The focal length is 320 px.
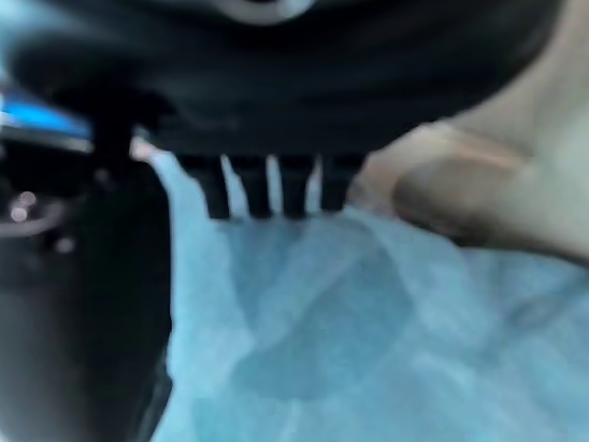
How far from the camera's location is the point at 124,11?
1.78 inches

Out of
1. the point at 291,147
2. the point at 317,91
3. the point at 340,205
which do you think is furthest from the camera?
the point at 340,205

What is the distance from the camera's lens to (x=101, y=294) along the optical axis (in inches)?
2.65

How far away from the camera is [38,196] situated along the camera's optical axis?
0.057 meters

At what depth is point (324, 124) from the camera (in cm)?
6.7

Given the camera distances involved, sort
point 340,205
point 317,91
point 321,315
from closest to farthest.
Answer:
point 317,91 < point 340,205 < point 321,315

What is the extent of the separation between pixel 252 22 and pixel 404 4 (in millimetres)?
22

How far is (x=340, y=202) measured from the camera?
124 mm

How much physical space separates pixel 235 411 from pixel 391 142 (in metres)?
0.139

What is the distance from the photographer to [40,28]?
0.047 m

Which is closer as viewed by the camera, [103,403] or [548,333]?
[103,403]

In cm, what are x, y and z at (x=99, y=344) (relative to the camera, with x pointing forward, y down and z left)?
(7.1, 2.7, 4.3)

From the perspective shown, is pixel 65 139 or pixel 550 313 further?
pixel 550 313

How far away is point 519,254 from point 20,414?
22.5 centimetres

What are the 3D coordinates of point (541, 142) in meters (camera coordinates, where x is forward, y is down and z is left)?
(0.163, -0.039, -0.123)

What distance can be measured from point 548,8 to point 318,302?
137 millimetres

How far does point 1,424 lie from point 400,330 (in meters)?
0.150

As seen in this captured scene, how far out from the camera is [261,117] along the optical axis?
6.3cm

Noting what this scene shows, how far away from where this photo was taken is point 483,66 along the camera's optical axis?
0.055 metres

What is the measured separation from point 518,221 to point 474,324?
71mm

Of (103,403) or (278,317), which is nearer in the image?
(103,403)

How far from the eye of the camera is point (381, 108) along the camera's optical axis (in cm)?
6.3

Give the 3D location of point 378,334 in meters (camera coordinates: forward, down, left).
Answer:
(0.156, 0.055, -0.040)
